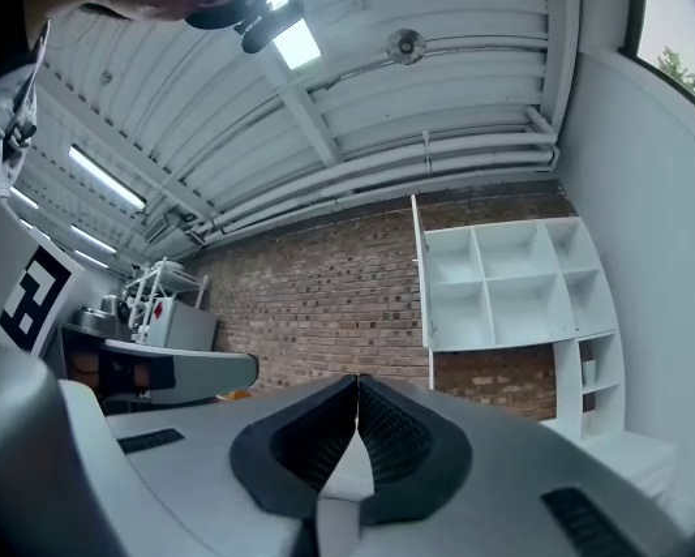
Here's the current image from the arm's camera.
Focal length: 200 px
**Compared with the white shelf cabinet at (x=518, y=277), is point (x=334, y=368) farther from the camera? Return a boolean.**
true

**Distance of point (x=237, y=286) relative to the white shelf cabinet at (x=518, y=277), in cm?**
241.9 centimetres

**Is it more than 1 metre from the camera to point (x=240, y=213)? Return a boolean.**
true

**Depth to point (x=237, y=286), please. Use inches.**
80.8 inches

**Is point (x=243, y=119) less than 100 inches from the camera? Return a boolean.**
true

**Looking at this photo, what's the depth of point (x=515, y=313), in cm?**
90.5 centimetres

